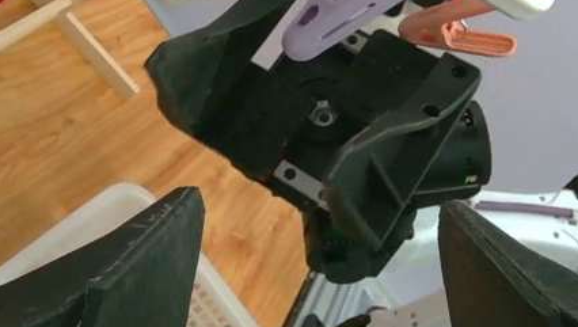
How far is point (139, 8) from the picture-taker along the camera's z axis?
84.8 centimetres

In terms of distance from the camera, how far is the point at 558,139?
82.4 centimetres

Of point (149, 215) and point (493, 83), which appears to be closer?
point (149, 215)

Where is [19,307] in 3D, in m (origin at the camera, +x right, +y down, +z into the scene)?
(-0.033, 0.018, 0.075)

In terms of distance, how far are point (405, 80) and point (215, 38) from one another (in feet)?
0.323

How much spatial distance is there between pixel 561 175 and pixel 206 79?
2.396ft

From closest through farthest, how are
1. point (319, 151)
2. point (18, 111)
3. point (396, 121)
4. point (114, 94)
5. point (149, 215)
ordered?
point (149, 215) → point (396, 121) → point (319, 151) → point (18, 111) → point (114, 94)

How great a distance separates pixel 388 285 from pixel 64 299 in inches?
39.80

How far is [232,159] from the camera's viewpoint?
29.1 cm

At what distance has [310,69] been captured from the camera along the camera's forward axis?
30.7 cm

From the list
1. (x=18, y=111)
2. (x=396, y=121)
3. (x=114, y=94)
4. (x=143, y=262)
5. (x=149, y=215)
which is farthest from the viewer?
(x=114, y=94)

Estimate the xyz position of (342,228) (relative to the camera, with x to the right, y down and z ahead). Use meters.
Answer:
(0.023, 0.027, 0.245)

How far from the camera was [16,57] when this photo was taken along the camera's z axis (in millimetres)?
646

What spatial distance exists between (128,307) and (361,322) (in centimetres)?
63.4

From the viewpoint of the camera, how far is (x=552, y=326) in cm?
7.1

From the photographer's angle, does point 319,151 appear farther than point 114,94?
No

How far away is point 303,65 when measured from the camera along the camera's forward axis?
1.012 ft

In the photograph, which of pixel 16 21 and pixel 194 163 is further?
pixel 194 163

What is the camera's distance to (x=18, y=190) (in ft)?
1.896

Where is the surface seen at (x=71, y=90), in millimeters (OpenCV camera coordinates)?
(-251, -85, 685)

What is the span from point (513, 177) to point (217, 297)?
51.5cm

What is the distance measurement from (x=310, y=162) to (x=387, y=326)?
0.432m

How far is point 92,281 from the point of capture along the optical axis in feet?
0.288
